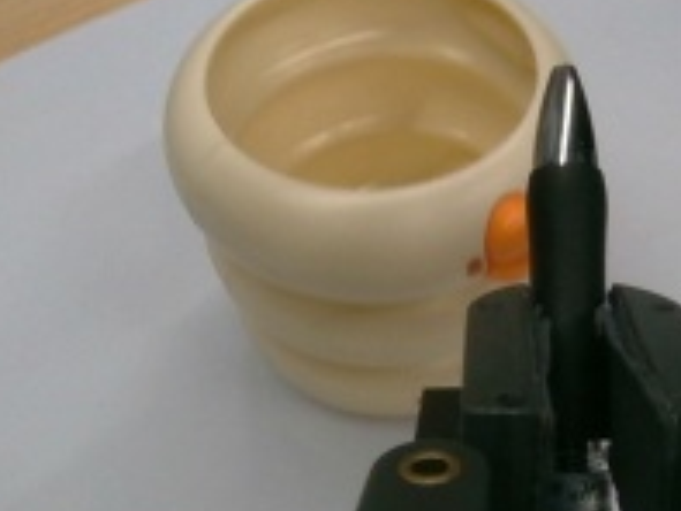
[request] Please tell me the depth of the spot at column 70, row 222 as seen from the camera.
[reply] Roughly 29.8cm from the viewpoint.
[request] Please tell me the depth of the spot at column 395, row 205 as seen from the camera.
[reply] Roughly 15.9cm from the viewpoint.
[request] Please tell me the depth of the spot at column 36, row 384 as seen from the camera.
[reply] Roughly 26.1cm from the viewpoint.
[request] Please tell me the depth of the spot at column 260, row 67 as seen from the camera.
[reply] Roughly 20.8cm from the viewpoint.
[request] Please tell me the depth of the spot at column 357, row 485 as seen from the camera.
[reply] Roughly 22.5cm from the viewpoint.
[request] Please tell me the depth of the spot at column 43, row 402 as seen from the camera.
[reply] Roughly 25.6cm from the viewpoint.
